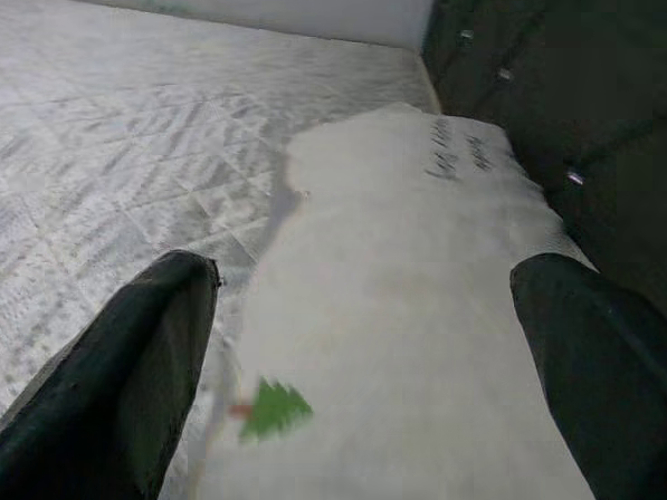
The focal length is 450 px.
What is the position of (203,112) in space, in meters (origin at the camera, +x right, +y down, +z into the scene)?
(-0.251, -0.266, 0.876)

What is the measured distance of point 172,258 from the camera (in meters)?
0.091

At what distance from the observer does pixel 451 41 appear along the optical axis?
38.71 inches

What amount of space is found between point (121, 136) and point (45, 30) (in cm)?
58.9

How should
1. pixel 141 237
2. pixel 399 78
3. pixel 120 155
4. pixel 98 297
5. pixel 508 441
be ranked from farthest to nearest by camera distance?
1. pixel 399 78
2. pixel 120 155
3. pixel 141 237
4. pixel 98 297
5. pixel 508 441

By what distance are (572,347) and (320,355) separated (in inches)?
9.51

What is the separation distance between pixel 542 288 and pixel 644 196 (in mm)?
349

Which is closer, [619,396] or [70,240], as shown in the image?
[619,396]

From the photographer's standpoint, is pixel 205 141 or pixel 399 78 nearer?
pixel 205 141

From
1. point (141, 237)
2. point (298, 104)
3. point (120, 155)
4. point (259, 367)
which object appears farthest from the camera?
point (298, 104)

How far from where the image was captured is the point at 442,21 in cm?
108.4

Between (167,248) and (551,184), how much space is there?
0.468 metres

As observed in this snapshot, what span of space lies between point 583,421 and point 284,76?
3.554ft

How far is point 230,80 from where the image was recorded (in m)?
1.008

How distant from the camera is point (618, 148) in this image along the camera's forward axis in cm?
40.7

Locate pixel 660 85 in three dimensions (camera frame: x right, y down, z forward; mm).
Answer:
(260, -131, 365)

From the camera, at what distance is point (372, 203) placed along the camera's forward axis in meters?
0.411

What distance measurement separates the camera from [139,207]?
0.636 meters

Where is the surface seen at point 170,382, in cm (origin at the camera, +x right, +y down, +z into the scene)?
(-2.7, 2.2, 7.7)

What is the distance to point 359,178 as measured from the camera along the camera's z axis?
449 mm

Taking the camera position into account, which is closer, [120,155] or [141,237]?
[141,237]

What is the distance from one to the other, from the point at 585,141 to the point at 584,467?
0.455 meters

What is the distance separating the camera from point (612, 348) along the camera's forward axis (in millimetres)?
71
